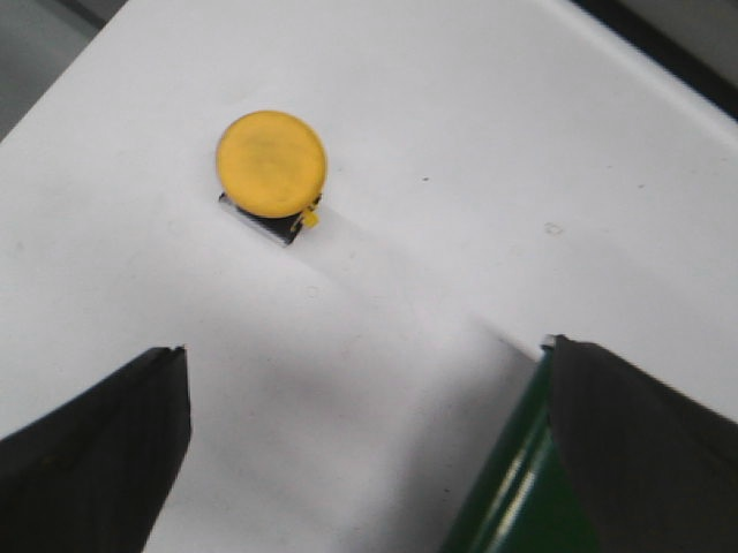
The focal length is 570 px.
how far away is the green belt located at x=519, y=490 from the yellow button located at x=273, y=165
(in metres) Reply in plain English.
The actual distance between the yellow button located at x=273, y=165 and the green belt located at x=519, y=490 is close to 0.139 m.

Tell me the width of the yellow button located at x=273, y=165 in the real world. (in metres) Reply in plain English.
The yellow button located at x=273, y=165 is approximately 0.039 m in width.

